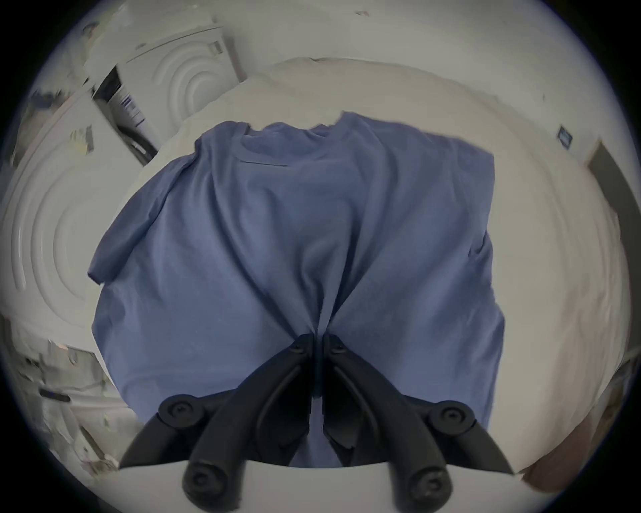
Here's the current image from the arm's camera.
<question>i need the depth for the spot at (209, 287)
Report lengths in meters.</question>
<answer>0.140 meters</answer>
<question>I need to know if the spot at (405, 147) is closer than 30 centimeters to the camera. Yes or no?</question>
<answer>Yes</answer>
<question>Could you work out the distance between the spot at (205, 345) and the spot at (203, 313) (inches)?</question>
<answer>1.1 inches</answer>
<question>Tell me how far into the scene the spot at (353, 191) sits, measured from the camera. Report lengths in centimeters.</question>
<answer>15.5 centimeters</answer>
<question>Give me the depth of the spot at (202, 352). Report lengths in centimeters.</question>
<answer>12.6 centimeters</answer>
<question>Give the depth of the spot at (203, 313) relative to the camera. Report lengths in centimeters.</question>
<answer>13.6 centimeters</answer>
